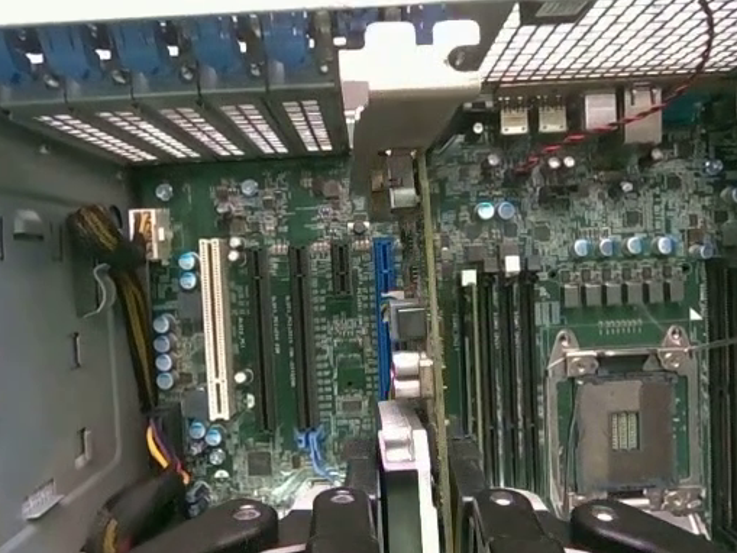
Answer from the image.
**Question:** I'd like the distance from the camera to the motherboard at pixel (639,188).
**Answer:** approx. 27.9 centimeters

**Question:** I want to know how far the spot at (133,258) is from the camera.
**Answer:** approx. 22.5 centimeters

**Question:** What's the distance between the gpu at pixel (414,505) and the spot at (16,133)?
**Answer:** approx. 17.6 centimeters

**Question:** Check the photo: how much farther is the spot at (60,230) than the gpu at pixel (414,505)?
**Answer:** approx. 8.8 centimeters

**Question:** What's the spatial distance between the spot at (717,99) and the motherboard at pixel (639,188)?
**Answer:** approx. 5.4 centimeters

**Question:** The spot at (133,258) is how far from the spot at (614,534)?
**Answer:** approx. 19.4 centimeters

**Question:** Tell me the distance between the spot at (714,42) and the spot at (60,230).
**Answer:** approx. 25.1 centimeters

